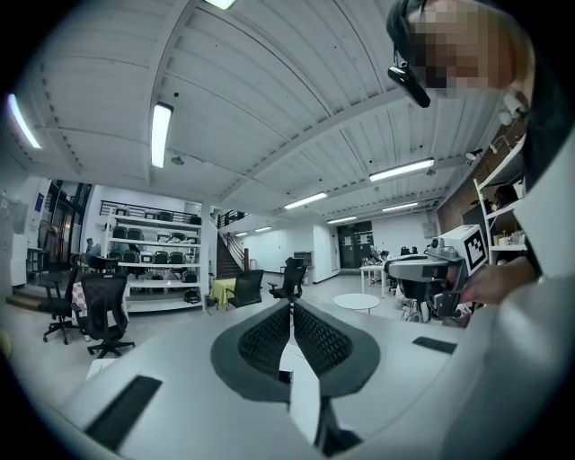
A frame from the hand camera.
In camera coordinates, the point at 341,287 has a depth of four hundred eleven centimetres.
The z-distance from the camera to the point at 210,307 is two hundred sixty-five centimetres.
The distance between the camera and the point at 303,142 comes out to one hundred seventy-four centimetres.
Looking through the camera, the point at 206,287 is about two hundred eighty-six centimetres away.
